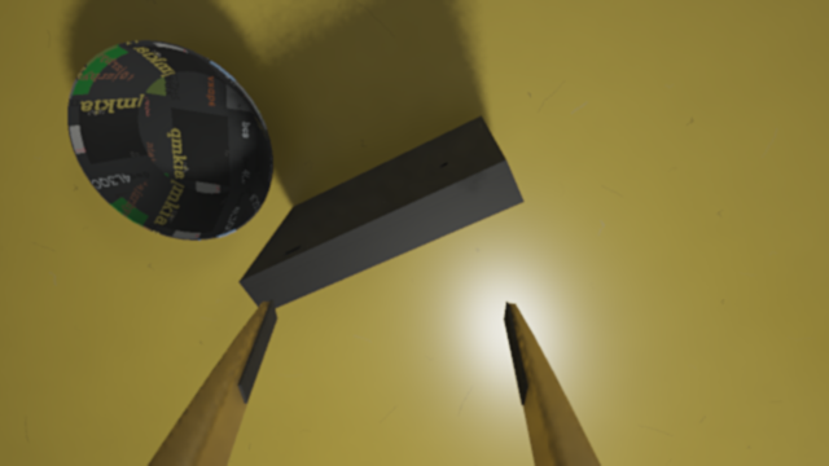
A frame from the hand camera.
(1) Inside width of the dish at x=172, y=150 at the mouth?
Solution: 107 mm.
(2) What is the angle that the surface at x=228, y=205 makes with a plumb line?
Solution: 29°.
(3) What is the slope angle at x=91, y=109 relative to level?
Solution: 64°.
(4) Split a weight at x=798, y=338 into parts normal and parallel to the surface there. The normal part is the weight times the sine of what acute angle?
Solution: 90°.
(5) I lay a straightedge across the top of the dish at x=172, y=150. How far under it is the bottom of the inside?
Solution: 33 mm.
